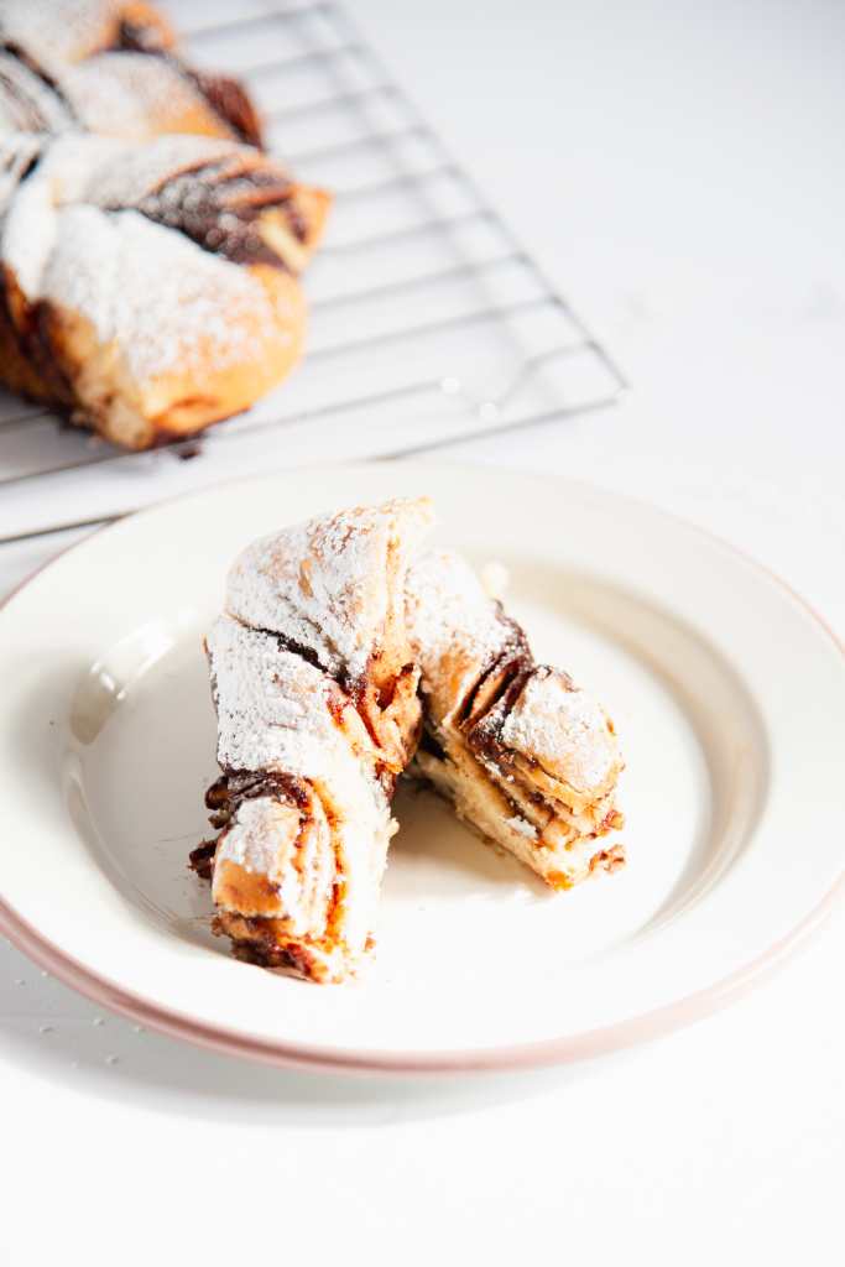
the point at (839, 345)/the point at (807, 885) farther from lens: the point at (839, 345)
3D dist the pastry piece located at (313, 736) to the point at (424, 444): 8.1 inches
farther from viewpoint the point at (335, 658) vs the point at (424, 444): the point at (424, 444)
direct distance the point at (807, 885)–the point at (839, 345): 12.3 inches
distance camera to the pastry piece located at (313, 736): 21.3 inches
